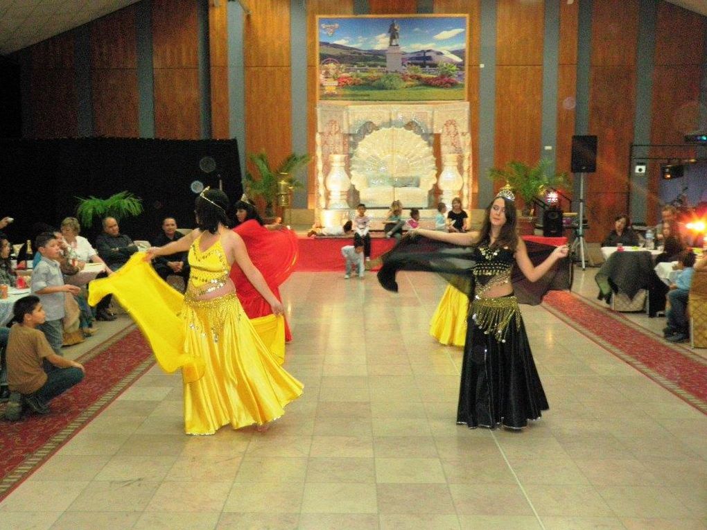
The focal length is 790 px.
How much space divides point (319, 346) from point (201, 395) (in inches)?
105

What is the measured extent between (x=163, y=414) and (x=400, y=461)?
175cm

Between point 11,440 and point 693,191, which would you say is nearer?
point 11,440

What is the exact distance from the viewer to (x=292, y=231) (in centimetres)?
631

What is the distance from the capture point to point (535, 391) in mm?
4918

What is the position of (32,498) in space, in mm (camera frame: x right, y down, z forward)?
(-1539, 1122, 3809)

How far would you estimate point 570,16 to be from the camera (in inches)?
663

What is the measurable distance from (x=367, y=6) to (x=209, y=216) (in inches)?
536

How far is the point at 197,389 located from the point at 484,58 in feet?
45.6

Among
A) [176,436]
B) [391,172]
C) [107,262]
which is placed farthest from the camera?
[391,172]

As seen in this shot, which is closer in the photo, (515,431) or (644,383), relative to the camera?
(515,431)

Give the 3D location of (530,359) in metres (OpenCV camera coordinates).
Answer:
(1.08, 0.57, 4.83)

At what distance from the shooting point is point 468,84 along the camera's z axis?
17.1 m

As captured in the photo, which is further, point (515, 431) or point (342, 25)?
point (342, 25)

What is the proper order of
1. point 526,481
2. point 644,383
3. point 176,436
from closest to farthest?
point 526,481 → point 176,436 → point 644,383

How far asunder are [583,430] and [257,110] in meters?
13.6

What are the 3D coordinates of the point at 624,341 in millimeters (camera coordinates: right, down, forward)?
(2555, 726, 7488)

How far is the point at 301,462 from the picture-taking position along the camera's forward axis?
4.28 m

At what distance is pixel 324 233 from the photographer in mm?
14820

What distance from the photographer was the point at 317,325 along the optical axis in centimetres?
823

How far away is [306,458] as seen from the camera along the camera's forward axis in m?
4.34

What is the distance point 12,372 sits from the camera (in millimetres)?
4996

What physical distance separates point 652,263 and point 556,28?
372 inches
